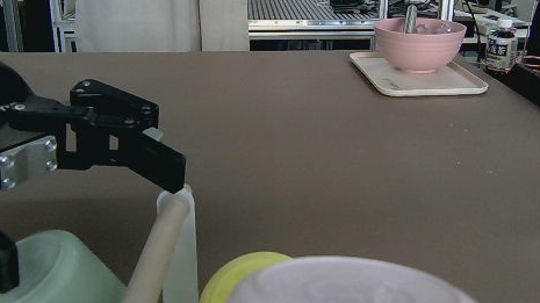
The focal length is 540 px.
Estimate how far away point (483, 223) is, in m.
0.59
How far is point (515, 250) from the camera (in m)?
0.54
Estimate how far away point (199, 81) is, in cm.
109.7
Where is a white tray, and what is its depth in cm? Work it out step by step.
Position in the image: (452, 80)
Edges: (362, 70), (487, 87)
Size in pixels = √((487 − 362)² + (87 − 70)²) = 126 px
Actual size ≈ 25.3 cm
Distance = focal length × actual size / size in pixels = 540 × 25.3 / 126 = 108.4 cm
